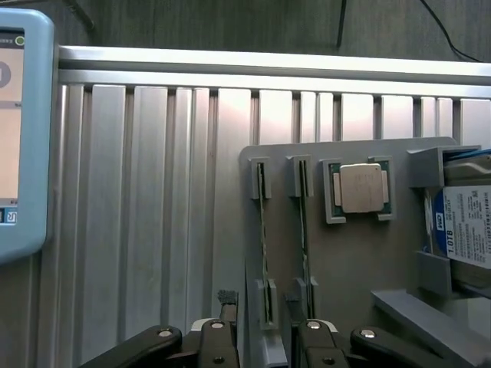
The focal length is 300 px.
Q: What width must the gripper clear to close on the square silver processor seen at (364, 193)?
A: About 4.8 centimeters across.
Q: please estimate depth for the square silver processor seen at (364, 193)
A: Approximately 26.8 centimeters.
